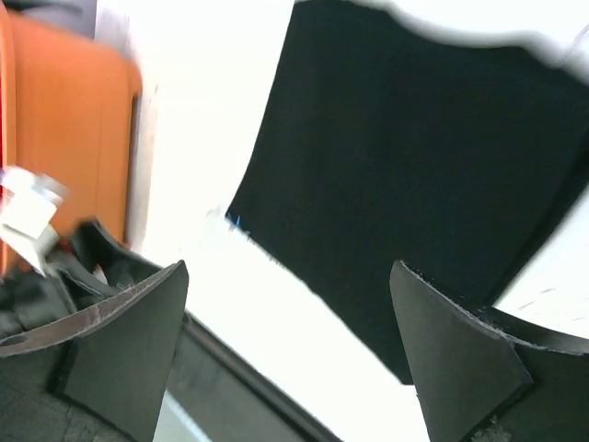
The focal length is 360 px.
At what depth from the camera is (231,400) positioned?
0.45 m

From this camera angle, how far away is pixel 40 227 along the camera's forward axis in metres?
0.30

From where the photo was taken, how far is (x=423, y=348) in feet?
0.37

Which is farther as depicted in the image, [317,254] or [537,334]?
[317,254]

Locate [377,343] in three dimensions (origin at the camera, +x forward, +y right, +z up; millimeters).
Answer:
(310, 73, -105)

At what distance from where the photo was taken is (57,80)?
1.420 feet

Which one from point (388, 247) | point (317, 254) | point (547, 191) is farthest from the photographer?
point (317, 254)

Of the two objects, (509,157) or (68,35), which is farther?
(68,35)

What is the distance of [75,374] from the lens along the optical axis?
0.07 meters

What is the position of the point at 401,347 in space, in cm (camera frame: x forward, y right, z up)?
(29.5, 9.0, -10.4)

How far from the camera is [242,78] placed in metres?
0.40

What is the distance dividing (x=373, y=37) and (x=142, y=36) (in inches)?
15.11

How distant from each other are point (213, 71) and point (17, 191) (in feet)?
0.80

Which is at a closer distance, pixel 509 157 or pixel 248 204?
pixel 509 157

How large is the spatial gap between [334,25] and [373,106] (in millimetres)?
81

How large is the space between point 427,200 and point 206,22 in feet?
1.11

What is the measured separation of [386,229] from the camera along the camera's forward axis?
28.7 centimetres

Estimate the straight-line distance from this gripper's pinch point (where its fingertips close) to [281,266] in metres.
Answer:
0.23

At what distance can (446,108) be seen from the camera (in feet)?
0.83

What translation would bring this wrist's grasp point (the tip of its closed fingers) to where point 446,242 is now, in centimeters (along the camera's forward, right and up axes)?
(11.1, 11.4, 0.6)

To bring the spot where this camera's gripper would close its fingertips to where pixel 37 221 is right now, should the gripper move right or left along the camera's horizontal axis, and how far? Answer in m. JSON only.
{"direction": "left", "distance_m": 0.210}

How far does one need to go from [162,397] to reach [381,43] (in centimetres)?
27.9

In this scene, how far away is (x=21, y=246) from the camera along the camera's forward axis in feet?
0.96

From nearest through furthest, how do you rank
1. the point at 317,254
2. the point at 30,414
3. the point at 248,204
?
the point at 30,414, the point at 317,254, the point at 248,204

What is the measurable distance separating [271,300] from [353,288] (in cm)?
11.2

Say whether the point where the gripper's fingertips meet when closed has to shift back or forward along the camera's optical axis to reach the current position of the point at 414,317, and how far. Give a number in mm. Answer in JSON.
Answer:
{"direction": "back", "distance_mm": 28}

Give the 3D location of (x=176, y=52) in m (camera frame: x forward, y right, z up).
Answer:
(0.466, -0.152, 0.222)
